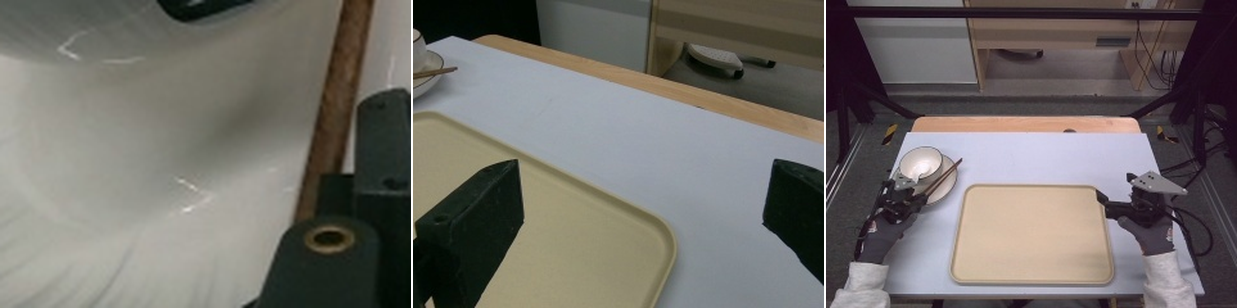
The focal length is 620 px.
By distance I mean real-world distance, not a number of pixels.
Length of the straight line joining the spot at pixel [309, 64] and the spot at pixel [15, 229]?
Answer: Estimated: 75 millimetres.
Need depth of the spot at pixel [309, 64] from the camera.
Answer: 148 millimetres from the camera.
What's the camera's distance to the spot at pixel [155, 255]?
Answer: The spot at pixel [155, 255] sits about 142 millimetres away.
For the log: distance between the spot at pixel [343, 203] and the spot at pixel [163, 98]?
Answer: Close to 82 millimetres.
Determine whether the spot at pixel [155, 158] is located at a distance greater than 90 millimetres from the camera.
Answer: yes
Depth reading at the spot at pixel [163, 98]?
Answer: Its depth is about 158 millimetres.
